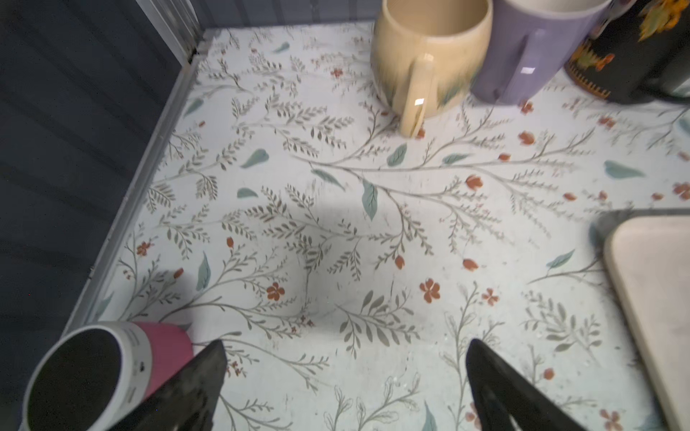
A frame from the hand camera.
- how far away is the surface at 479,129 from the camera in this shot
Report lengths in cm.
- 25.1 centimetres.
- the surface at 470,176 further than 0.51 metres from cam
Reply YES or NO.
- NO.
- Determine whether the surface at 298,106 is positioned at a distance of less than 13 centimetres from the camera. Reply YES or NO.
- NO.
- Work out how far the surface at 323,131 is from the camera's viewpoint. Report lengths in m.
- 0.267 metres.
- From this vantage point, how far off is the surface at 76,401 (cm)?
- 13.6 centimetres.
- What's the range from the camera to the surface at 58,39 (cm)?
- 24.6 centimetres.
